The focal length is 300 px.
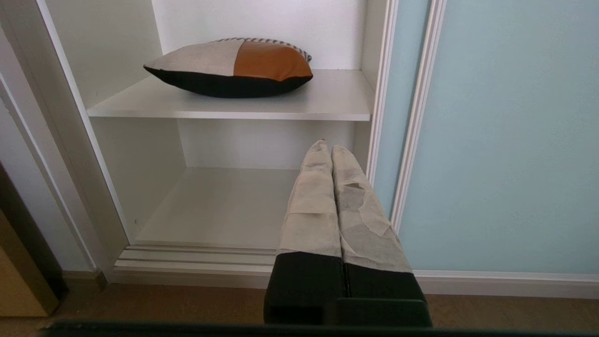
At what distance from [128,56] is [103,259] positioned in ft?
1.911

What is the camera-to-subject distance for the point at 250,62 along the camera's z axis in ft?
2.397

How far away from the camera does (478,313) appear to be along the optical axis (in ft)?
2.881

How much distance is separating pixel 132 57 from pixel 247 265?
699mm

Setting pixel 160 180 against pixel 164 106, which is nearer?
pixel 164 106

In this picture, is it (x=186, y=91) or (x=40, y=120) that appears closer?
(x=40, y=120)

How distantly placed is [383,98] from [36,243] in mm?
943

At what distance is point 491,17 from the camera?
0.557 meters

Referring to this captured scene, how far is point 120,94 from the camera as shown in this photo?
81.8 cm

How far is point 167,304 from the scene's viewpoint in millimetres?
881

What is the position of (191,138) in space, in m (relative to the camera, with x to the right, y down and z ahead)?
(-0.449, -0.131, 1.225)

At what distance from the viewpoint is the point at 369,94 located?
816 millimetres

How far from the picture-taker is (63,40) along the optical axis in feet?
2.171

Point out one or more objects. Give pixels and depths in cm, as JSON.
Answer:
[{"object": "brown wooden floor", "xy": [164, 304], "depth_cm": 87.8}, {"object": "door", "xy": [506, 140], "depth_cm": 68.5}]

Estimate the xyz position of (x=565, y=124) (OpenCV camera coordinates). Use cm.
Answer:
(59.4, -10.4, 66.6)

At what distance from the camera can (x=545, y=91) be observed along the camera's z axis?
2.061 ft

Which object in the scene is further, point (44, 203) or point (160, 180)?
point (160, 180)

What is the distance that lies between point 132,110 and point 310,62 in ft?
2.013
